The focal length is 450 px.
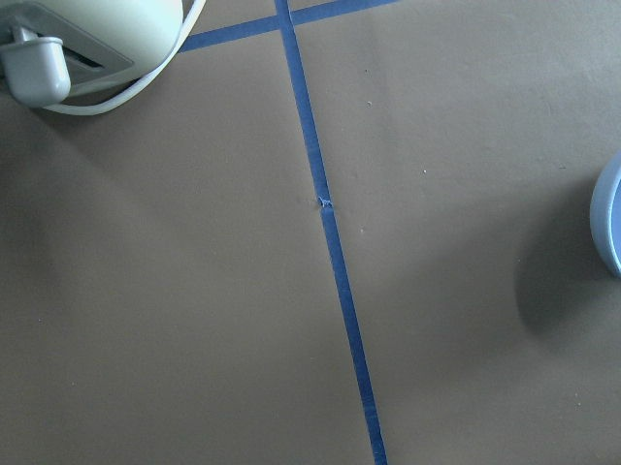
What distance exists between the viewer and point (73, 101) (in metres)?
0.33

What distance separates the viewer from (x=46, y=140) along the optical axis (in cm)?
33.5

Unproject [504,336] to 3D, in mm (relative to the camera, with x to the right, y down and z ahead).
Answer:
(149, 78, 348)

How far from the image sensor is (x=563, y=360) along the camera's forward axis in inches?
13.76

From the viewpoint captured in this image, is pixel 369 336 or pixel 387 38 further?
pixel 369 336

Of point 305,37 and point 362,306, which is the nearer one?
point 305,37

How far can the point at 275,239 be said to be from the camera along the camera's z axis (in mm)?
342

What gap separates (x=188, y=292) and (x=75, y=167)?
126 mm

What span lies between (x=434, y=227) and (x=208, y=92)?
0.637 feet

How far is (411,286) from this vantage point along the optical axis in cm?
34.4

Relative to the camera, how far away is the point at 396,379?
0.35 meters

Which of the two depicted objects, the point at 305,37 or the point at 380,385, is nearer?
the point at 305,37

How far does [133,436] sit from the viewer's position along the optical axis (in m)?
0.36

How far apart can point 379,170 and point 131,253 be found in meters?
0.20

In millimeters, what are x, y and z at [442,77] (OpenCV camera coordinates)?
(95, -113, 325)

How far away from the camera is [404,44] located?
323 mm

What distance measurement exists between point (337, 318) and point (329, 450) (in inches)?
4.33

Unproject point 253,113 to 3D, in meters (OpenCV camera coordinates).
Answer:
(-0.042, -0.089, 0.330)

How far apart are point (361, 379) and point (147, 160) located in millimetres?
234

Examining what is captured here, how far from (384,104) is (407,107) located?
0.054 ft

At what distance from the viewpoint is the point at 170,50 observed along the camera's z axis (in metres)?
0.30
